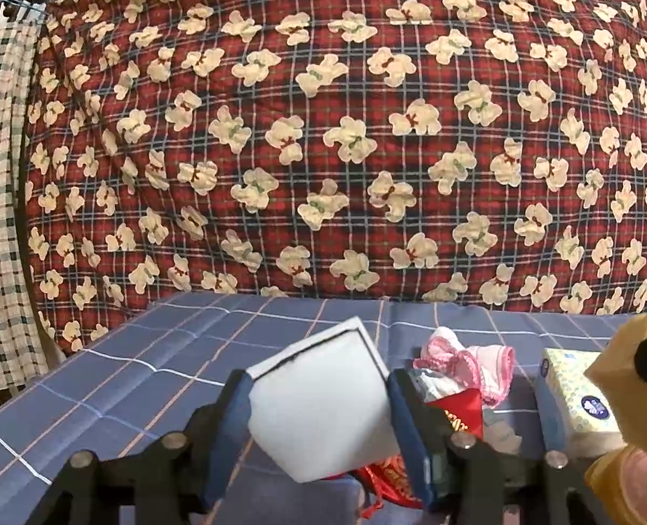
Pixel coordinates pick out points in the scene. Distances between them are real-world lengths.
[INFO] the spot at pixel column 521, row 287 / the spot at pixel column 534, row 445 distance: 35.6 centimetres.
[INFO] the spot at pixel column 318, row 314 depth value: 47.6 centimetres.
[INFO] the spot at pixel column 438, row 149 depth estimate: 44.0 centimetres.
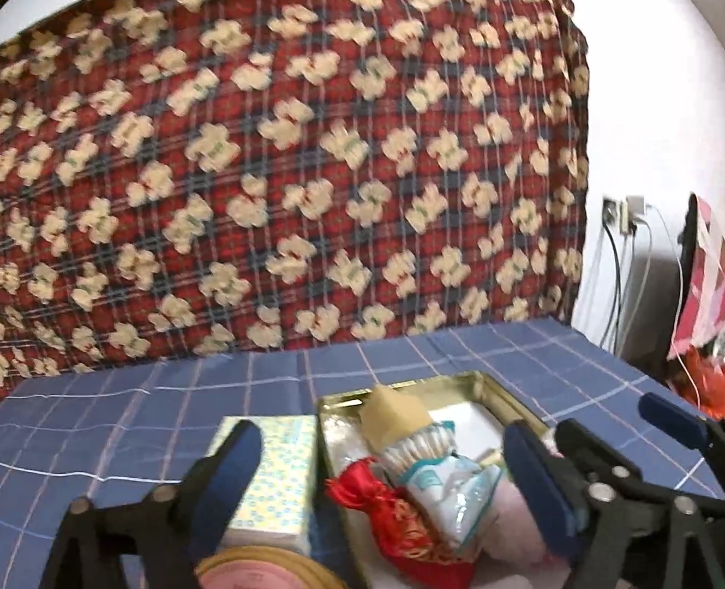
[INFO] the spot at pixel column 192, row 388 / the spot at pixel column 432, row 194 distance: 48.5 centimetres.
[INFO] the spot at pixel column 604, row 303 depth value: 72.4 centimetres.
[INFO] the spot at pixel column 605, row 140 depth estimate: 61.4 centimetres.
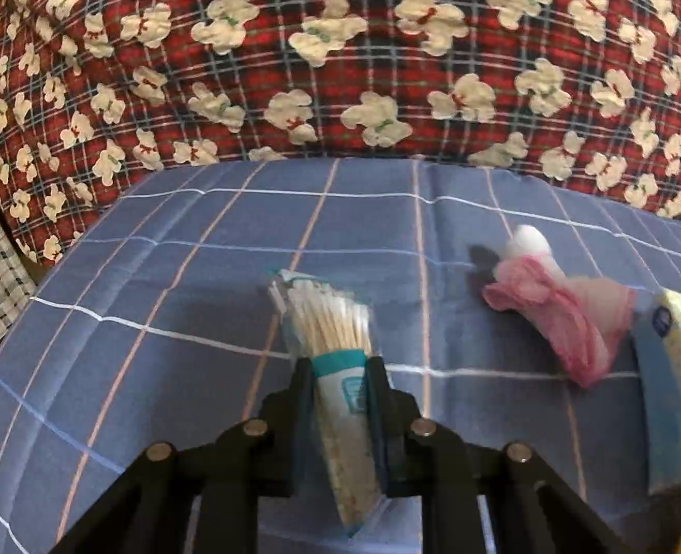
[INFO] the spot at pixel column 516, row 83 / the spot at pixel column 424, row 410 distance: 33.2 centimetres.
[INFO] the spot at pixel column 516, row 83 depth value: 25.5 centimetres.
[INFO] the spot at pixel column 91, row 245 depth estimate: 25.8 centimetres.
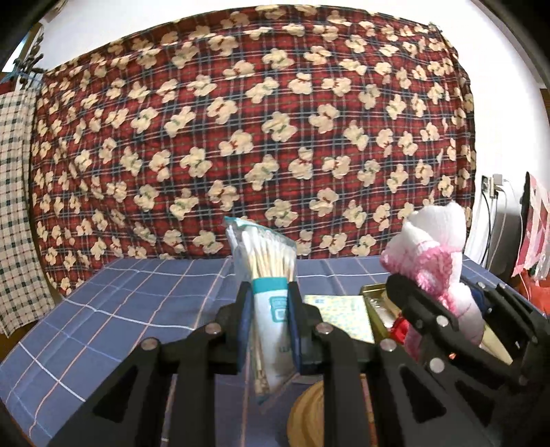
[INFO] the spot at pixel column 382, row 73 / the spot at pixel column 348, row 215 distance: 41.6 centimetres.
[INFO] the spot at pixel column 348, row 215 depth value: 52.8 centimetres.
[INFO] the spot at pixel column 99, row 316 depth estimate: 27.9 centimetres.
